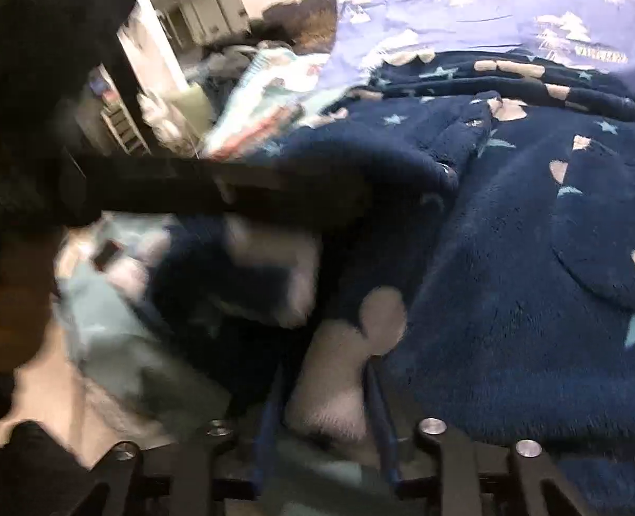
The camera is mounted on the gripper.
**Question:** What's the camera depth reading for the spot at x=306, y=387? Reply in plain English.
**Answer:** I'd estimate 11.3 cm.

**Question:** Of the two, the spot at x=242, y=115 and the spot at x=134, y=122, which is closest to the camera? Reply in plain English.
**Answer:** That's the spot at x=242, y=115.

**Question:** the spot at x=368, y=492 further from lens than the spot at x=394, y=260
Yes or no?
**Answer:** No

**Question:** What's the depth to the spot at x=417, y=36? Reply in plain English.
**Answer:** Around 89.5 cm.

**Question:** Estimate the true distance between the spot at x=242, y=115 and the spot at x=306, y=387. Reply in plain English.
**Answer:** 117.5 cm or so.

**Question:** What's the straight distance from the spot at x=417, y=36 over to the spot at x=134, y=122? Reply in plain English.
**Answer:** roughly 378.8 cm

